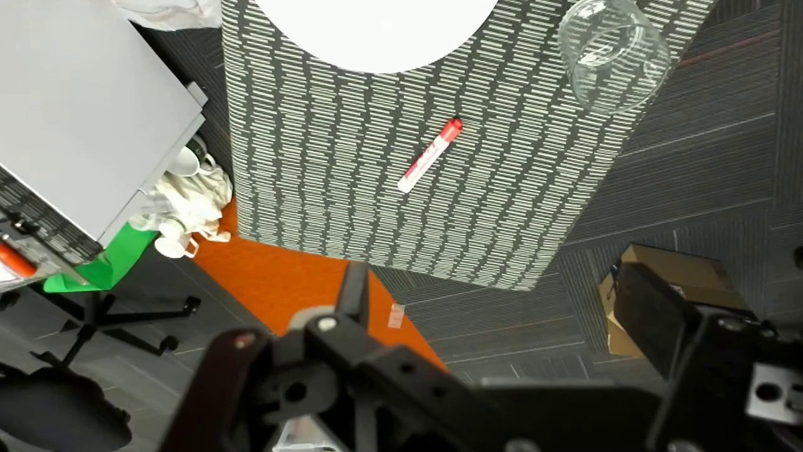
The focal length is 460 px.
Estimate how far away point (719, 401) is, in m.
0.081
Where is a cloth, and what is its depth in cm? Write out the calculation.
Pixel: (333, 126)
Edge pixels: (231, 144), (623, 144)
Span in the image = 623 - 231 = 392 px
Actual span: about 48.0 cm
Depth = focal length * actual span / span in the image = 460 * 48.0 / 392 = 56.3 cm
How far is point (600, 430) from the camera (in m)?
0.083
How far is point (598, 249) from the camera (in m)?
1.434
